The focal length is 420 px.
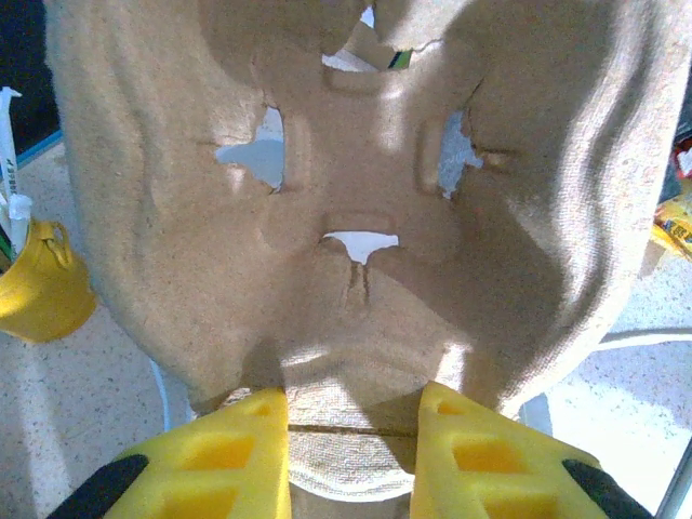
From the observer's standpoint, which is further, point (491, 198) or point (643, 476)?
point (643, 476)

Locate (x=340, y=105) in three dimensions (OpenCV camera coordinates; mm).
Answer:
(-2, -40, 110)

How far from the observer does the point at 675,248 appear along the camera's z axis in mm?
424

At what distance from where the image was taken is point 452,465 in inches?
2.44

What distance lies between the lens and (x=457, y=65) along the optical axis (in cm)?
9.5

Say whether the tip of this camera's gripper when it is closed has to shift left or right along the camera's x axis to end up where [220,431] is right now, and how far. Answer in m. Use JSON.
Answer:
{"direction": "left", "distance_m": 0.023}

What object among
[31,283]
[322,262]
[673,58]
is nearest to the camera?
[673,58]

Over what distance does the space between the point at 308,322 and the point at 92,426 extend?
370 millimetres

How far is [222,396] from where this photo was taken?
0.09 meters

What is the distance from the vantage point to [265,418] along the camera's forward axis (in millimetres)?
76

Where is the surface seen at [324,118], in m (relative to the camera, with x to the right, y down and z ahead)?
(-0.006, -0.037, 0.112)

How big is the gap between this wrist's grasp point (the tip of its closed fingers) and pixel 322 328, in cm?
2.0

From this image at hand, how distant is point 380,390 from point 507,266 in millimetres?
39

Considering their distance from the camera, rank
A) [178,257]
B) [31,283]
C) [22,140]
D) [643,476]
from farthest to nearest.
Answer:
[22,140] → [643,476] → [31,283] → [178,257]

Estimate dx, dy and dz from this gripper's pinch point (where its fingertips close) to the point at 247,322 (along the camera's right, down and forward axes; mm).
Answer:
(-24, -19, 5)

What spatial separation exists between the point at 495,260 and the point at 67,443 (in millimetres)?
413

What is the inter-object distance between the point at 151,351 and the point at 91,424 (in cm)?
35.7

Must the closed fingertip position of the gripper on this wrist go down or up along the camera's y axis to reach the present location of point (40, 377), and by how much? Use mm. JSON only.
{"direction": "down", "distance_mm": 75}

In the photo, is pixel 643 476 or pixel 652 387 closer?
pixel 643 476

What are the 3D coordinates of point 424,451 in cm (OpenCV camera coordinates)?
(1.2, 3.1, 6.7)

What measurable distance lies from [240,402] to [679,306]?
0.51 m

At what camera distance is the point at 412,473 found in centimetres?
8.6

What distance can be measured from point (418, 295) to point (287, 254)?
0.04m

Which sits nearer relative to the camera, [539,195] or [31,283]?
[539,195]

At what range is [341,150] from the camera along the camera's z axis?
0.374ft

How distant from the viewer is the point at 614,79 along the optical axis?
0.226 ft

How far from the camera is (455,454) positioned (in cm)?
6.9
